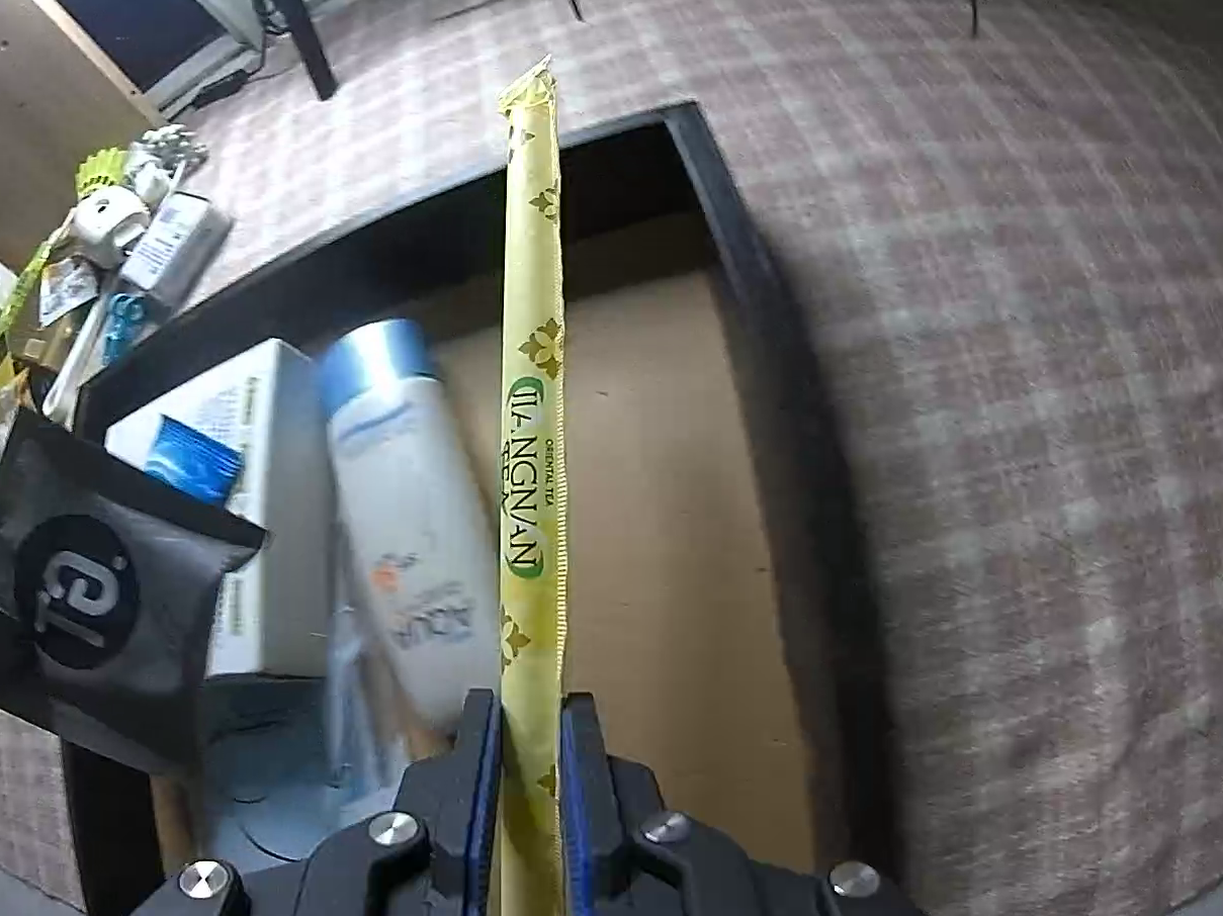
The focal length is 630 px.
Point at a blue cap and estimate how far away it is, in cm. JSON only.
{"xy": [383, 354], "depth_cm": 21.4}
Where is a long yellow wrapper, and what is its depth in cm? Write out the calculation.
Pixel: (535, 317)
Edges: (501, 560), (565, 560)
Size in the image = 565 − 501 = 64 px
Actual size ≈ 1.2 cm
Distance from the camera = focal length × actual size ÷ size in the image = 630 × 1.2 ÷ 64 = 11.8 cm
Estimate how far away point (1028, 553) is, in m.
0.152
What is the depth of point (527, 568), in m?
0.117
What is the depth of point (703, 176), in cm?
16.2
